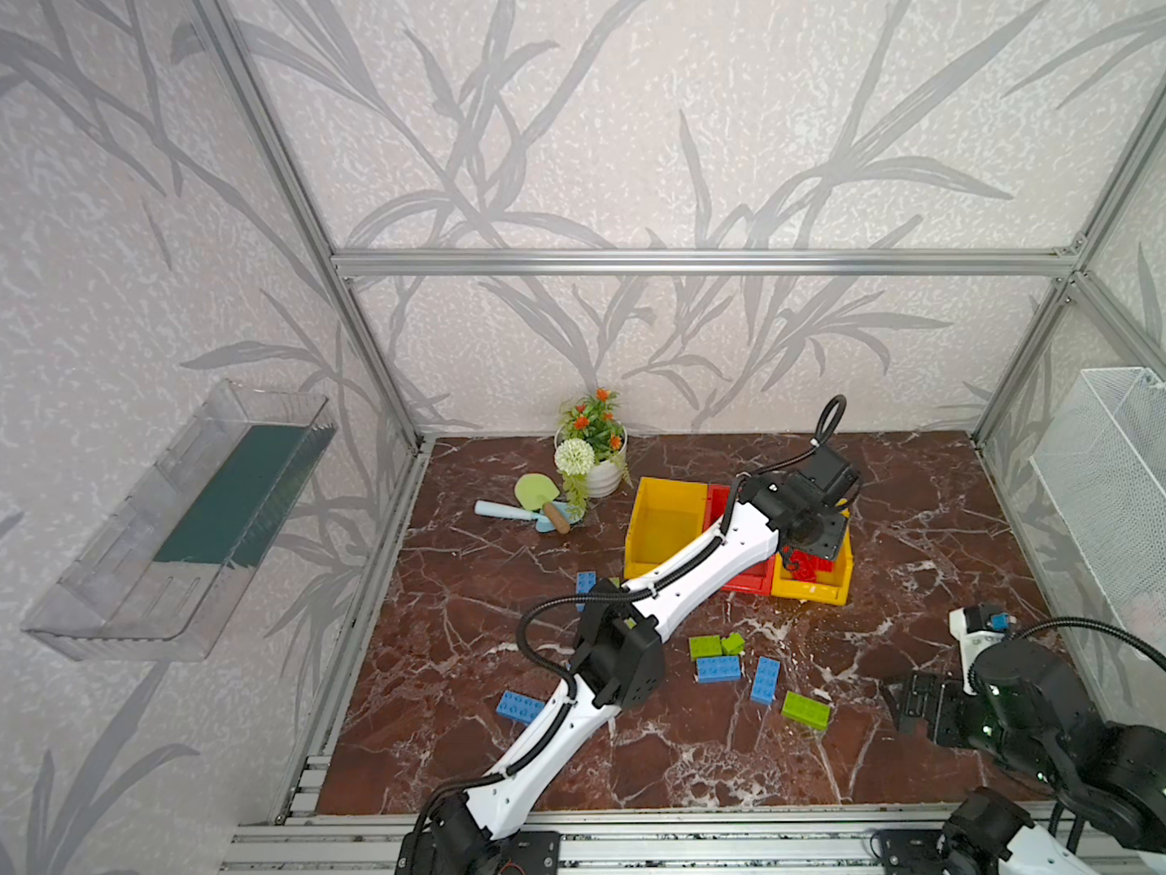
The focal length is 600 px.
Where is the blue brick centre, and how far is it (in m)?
(713, 669), 0.905 m
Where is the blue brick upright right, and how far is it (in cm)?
(766, 676), 89.7 cm
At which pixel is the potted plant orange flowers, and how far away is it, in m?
(591, 449), 1.010 m
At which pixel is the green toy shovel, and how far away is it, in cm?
(534, 492), 113.9 cm
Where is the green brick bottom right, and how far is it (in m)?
(810, 713), 0.859 m
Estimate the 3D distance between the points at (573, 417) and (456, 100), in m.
0.48
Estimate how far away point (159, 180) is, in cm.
66.7
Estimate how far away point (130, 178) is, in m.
0.63
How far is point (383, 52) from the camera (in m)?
0.76
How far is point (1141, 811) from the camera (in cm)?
43.7
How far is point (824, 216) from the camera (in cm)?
93.1
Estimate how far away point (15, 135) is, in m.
0.52
